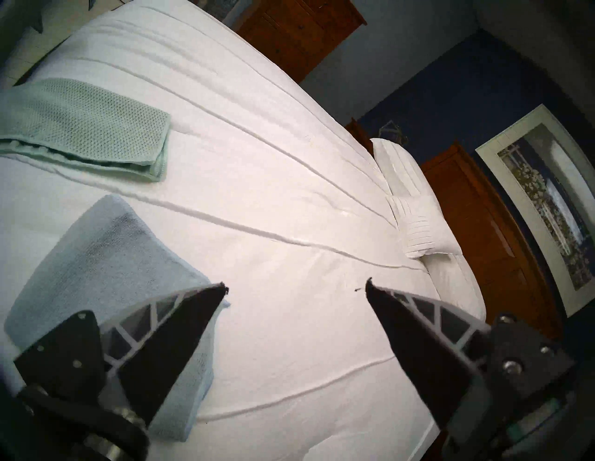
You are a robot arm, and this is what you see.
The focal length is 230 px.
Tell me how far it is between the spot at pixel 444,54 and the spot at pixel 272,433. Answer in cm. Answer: Somewhere around 324.9 centimetres.
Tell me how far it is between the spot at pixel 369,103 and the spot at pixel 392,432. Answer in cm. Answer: Somewhere around 290.5 centimetres.
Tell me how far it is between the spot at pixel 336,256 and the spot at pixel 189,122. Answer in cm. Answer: Somewhere around 36.2 centimetres.
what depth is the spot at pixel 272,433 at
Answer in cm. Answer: Close to 19.6 centimetres.
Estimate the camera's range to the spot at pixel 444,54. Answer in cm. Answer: It's about 205.5 centimetres away.
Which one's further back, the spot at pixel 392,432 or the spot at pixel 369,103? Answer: I think the spot at pixel 369,103.
